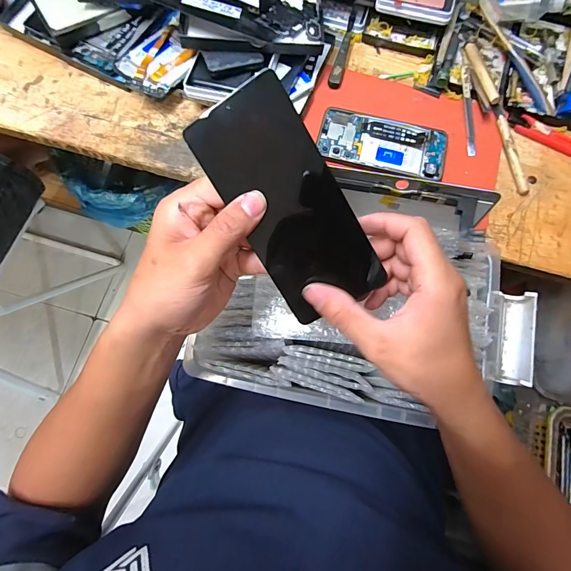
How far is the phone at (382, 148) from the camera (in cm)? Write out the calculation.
Edges: (319, 132), (445, 158)
Physical span parallel to the image plane ≈ 16.4 cm
Apparent span = sqrt((445 - 319)^2 + (158 - 132)^2) = 129 px
Focal length ≈ 350 px
Depth = focal length * physical span / apparent span = 350 * 16.4 / 129 = 44.5 cm
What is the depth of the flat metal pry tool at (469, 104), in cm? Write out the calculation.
Edges: (462, 50), (470, 157)
Physical span parallel to the image plane ≈ 14.1 cm
Apparent span = sqrt((470 - 462)^2 + (157 - 50)^2) = 107 px
Depth = focal length * physical span / apparent span = 350 * 14.1 / 107 = 46.1 cm
